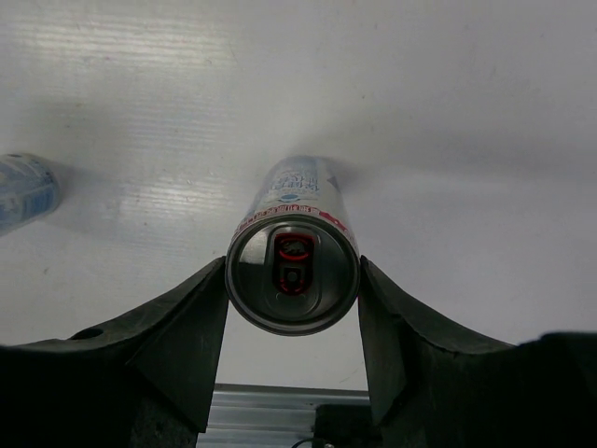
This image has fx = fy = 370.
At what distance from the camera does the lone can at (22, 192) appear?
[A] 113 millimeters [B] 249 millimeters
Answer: B
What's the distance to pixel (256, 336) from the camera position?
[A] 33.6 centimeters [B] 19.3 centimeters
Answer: A
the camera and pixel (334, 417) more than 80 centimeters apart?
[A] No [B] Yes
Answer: A
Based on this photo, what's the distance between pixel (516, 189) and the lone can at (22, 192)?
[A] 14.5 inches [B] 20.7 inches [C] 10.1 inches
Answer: A
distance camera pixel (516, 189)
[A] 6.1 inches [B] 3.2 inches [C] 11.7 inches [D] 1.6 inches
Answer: C
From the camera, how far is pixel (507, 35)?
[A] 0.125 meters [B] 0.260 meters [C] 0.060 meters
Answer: B
